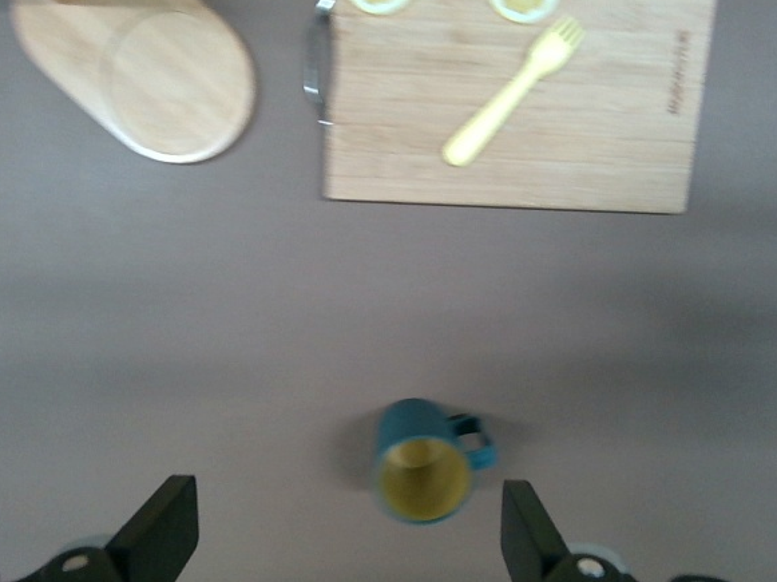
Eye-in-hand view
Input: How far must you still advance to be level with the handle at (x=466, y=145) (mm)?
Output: 306 mm forward.
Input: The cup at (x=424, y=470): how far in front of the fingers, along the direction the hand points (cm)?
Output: Approximately 32.7 cm.
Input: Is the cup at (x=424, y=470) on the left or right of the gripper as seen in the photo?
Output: That's right.
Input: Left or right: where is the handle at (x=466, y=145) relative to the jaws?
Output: Right for the handle at (x=466, y=145).
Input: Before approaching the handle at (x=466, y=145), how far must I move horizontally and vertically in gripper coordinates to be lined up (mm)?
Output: It's 83 mm right and 182 mm up.
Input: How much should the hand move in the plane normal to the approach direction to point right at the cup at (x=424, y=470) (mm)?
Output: Shift 50 mm right and 119 mm down.
